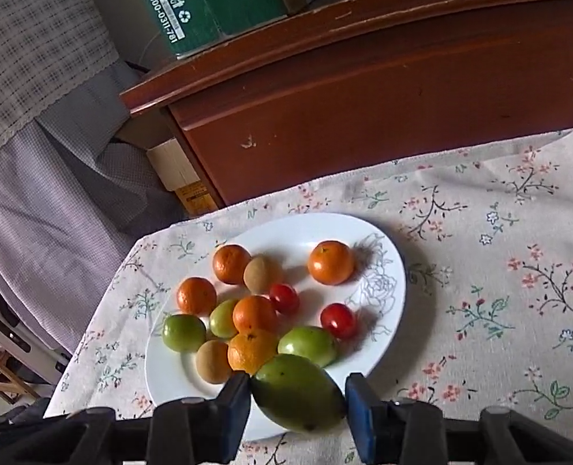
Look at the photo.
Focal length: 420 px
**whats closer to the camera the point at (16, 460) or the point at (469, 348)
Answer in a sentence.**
When the point at (16, 460) and the point at (469, 348) are compared by distance to the camera, the closer is the point at (16, 460).

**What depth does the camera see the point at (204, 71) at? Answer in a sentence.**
Relative to the camera, the point at (204, 71) sits at a depth of 34.4 cm.

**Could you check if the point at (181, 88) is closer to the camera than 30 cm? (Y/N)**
N

